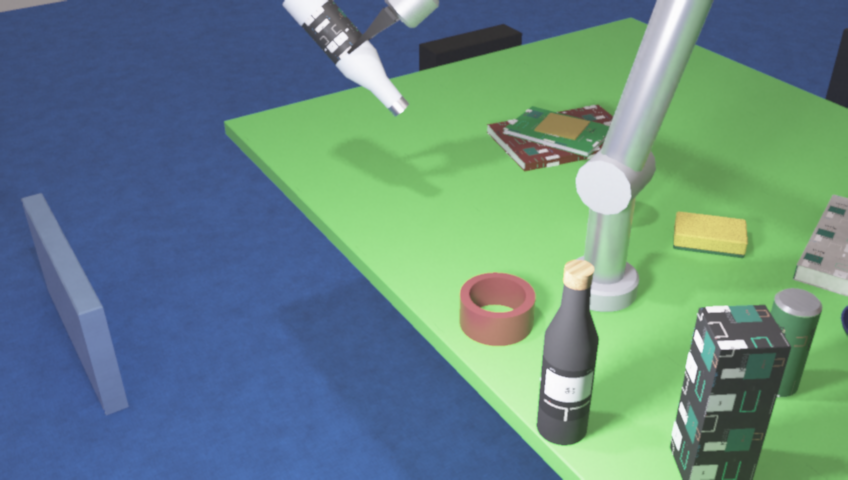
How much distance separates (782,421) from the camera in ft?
3.50

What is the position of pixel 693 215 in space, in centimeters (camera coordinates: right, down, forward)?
(41.9, -3.8, 139.4)

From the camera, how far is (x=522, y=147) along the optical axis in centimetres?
161.0

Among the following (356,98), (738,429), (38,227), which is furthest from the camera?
(38,227)

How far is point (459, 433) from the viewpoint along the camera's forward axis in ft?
7.23

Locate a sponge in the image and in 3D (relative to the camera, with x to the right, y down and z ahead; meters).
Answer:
(710, 235), at (0.431, -0.007, 1.347)

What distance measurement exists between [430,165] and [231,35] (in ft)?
10.29

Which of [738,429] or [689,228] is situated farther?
[689,228]

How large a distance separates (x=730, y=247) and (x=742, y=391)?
48.8cm

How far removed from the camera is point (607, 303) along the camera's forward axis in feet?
4.03

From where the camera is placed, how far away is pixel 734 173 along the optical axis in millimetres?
1561

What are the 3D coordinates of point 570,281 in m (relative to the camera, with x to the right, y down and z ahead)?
(0.152, 0.043, 0.927)

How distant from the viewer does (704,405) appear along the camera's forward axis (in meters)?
0.91

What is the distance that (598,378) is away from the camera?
1129 mm

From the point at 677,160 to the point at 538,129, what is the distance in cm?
25.4

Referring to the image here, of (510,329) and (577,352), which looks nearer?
(577,352)

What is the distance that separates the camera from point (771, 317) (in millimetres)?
902

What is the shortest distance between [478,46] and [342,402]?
1837mm
